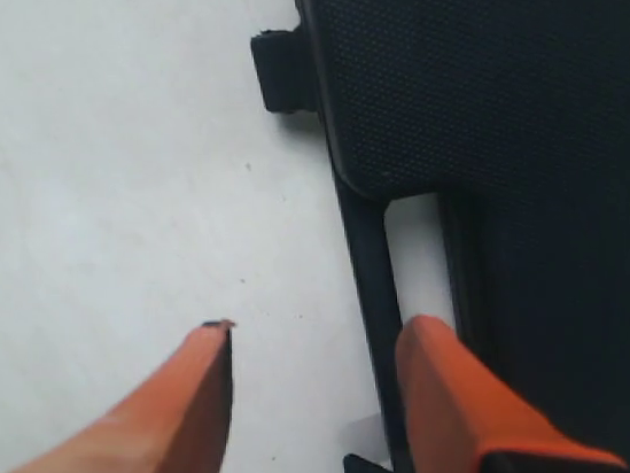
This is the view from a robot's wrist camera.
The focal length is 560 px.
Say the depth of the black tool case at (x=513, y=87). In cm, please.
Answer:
16.8
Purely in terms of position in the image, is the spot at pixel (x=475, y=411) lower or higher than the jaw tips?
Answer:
lower
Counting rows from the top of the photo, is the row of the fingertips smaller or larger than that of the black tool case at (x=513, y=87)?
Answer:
larger
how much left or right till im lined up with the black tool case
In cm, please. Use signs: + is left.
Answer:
-5.7
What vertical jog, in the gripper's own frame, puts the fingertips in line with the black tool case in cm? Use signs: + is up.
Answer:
+4.7
